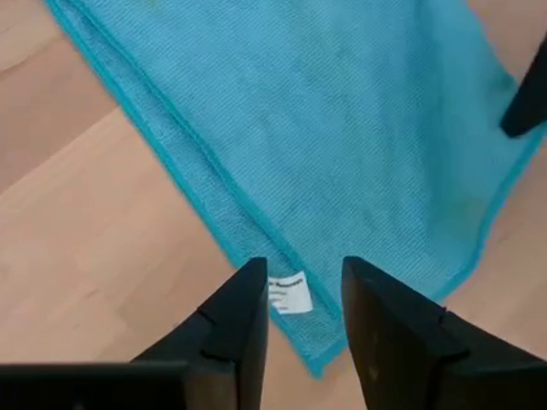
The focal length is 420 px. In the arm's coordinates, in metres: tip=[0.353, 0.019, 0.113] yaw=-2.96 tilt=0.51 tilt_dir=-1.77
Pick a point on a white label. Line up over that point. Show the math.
White label: pixel (291, 295)
Going straight down, the gripper lands at: (236, 270)
Gap right in the picture ≈ 0.030 m
Gap up in the picture ≈ -0.014 m
Picture right, in the arm's axes = (cos(yaw), sin(yaw)) = (cos(-2.96), sin(-2.96)) = (-0.984, -0.181)
Picture up, in the arm's axes = (-sin(yaw), cos(yaw)) = (0.181, -0.984)
Move = gap right × picture right + gap up × picture up = 0.030 × (-0.984, -0.181) + (-0.014) × (0.181, -0.984) = (-0.032, 0.008) m
Goal = tip + move = (0.353, 0.019) + (-0.032, 0.008) = (0.321, 0.027) m
Length of the move = √((-0.032)² + 0.008²) = 0.033 m
Already lined up (within 0.02 m)? 0.033 ≥ 0.02, so no
